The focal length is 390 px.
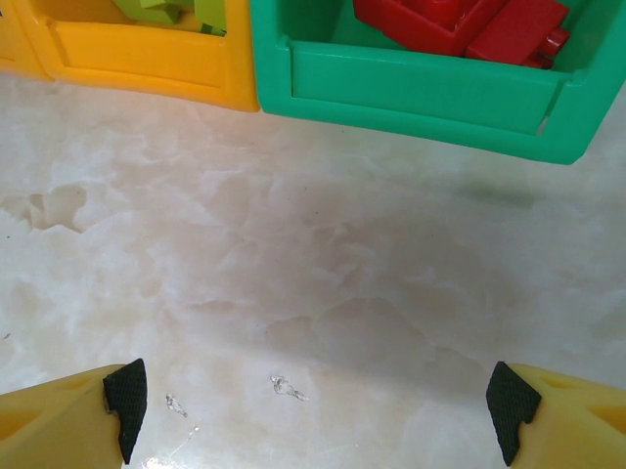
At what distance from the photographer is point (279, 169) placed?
18.5 cm

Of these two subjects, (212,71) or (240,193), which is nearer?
(212,71)

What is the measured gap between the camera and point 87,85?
187 millimetres

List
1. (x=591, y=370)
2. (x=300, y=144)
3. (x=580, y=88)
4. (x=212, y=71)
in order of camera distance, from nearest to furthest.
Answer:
(x=580, y=88)
(x=591, y=370)
(x=212, y=71)
(x=300, y=144)

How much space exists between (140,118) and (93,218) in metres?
0.06

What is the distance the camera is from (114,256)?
197 millimetres

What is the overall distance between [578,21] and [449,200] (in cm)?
7.5

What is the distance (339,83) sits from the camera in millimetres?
142

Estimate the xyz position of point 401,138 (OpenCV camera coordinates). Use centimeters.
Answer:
(4.0, -4.5, 17.4)

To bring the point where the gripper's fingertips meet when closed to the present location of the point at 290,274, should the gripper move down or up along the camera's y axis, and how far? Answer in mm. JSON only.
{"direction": "up", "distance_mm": 19}

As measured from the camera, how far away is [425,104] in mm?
137

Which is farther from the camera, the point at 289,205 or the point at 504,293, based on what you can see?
the point at 289,205

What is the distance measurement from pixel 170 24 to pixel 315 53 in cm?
12.0

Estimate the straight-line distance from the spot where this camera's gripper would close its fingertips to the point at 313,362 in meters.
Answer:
0.07

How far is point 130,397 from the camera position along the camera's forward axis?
8.8cm

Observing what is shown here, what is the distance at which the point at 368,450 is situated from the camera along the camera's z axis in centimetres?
14.9

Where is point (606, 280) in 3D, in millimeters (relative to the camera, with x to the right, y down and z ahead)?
(110, 16, 143)

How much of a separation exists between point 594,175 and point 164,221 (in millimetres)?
192

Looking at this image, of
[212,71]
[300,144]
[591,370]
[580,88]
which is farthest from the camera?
[300,144]

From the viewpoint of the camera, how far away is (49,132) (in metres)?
0.23

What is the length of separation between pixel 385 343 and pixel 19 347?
0.19 meters

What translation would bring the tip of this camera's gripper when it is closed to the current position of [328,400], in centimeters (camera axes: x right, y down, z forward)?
(0.5, 3.1, 6.4)

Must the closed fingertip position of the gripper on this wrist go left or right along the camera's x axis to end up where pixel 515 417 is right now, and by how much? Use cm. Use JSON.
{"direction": "right", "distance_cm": 4.3}

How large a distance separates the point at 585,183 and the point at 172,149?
0.627ft

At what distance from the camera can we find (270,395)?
0.534 feet

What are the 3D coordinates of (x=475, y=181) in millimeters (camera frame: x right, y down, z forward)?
(69, -24, 162)

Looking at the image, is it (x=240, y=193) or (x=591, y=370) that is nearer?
(x=591, y=370)
